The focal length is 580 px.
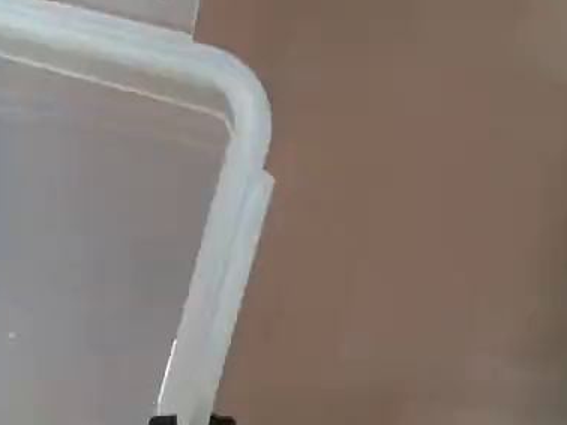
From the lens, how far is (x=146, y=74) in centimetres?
17.6

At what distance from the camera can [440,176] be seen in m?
0.382

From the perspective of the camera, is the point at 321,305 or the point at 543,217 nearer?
the point at 321,305

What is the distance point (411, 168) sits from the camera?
0.374 meters

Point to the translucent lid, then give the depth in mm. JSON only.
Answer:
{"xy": [32, 266], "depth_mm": 204}

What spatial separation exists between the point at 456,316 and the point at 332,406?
0.346ft

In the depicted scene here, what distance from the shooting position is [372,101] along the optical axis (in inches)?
14.07

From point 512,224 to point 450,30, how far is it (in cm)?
13.6

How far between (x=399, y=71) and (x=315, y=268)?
129mm

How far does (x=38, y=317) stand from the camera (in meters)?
0.206

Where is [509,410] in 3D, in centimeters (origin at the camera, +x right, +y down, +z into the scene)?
(16.7, 14.7, 44.0)

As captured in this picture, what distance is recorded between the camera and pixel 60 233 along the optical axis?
0.669 feet

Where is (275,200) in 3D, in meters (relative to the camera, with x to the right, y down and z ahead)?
(-0.005, -0.007, 0.350)

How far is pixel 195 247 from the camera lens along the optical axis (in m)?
0.210

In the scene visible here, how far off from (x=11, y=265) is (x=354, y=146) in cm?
21.9

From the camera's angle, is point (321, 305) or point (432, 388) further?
point (432, 388)

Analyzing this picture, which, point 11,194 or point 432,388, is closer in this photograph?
point 11,194

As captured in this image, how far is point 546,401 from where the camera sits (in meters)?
0.450
